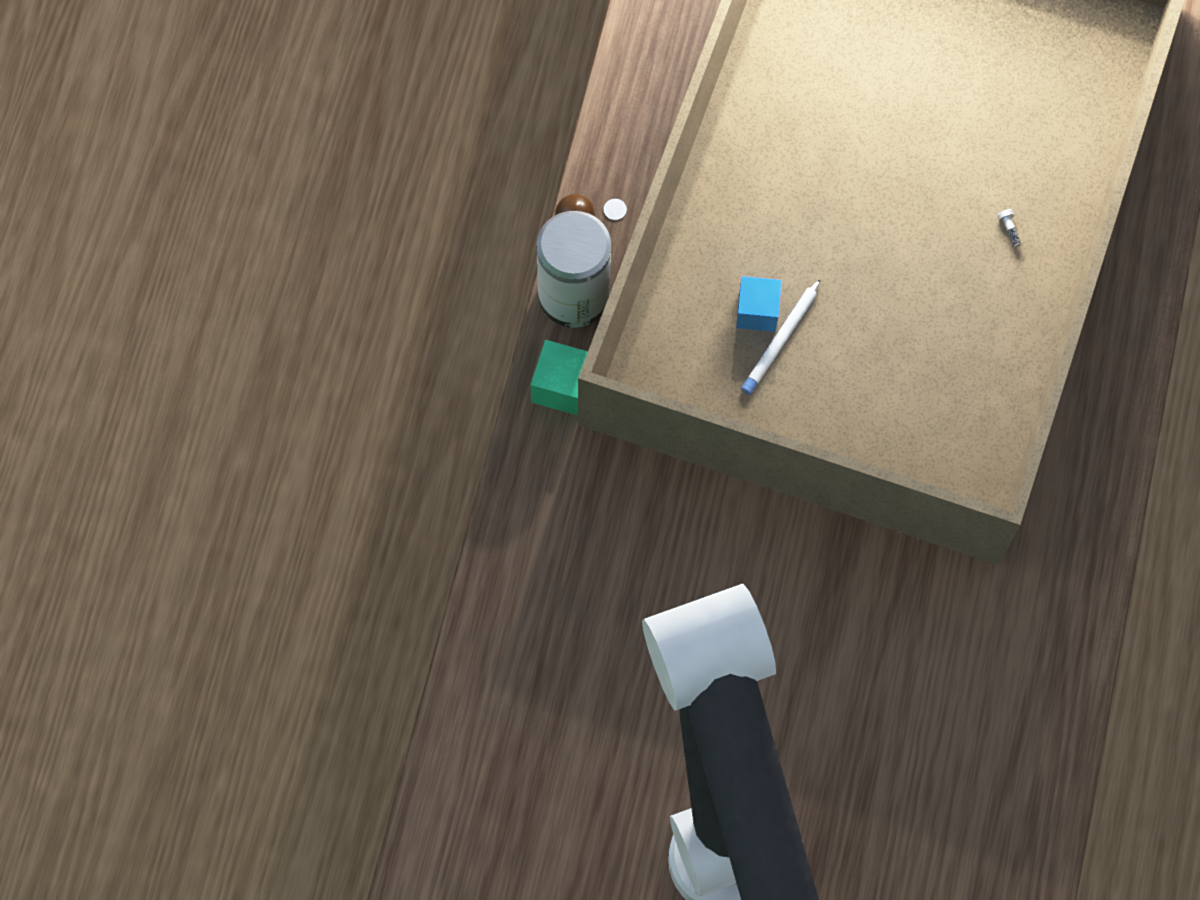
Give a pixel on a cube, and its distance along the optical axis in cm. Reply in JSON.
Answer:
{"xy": [558, 377], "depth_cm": 235.7}

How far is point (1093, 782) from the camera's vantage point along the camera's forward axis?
2.29 metres

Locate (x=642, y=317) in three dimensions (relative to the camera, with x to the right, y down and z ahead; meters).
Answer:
(0.039, -0.122, 2.423)

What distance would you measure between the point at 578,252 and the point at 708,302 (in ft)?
0.56

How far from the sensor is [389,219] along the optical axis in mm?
3409

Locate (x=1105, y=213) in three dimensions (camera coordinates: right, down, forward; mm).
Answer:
(455, -213, 2362)

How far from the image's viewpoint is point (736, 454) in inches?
91.27

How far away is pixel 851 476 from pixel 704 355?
0.22m

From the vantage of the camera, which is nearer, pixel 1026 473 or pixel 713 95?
pixel 1026 473

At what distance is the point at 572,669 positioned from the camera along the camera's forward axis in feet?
7.60

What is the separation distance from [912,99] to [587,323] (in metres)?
0.39

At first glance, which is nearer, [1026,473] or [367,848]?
[1026,473]

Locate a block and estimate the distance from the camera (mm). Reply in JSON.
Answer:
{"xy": [758, 304], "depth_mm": 2389}

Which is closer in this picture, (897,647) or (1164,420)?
(897,647)

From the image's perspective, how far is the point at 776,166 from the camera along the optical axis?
2475 mm

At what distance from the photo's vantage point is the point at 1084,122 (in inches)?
98.15

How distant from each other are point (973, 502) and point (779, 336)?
27.0 cm

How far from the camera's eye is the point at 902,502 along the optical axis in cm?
228.6

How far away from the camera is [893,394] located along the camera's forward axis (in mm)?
2400
